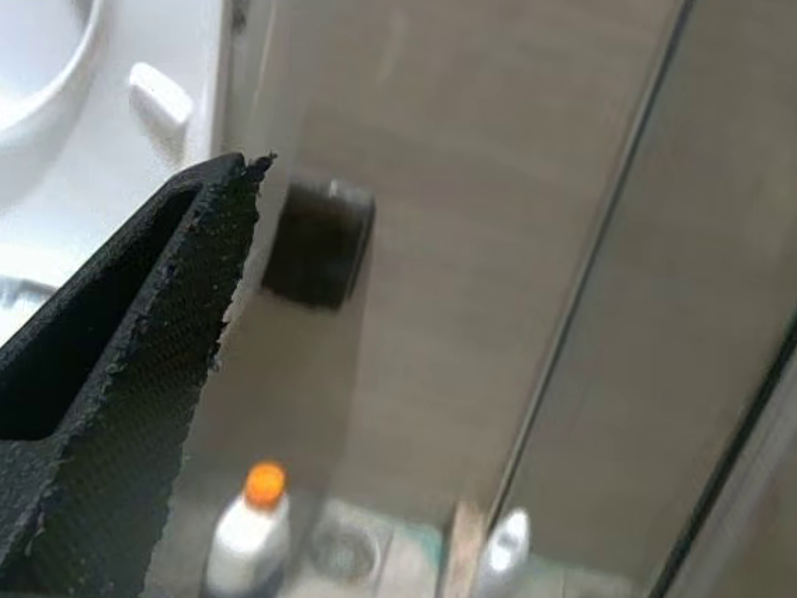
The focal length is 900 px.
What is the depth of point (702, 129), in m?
0.861
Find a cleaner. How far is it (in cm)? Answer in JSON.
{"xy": [246, 565], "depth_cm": 74.4}
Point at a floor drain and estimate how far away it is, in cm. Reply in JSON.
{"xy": [338, 550], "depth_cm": 104.6}
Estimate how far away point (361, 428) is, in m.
1.048
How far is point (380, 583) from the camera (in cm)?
102.5
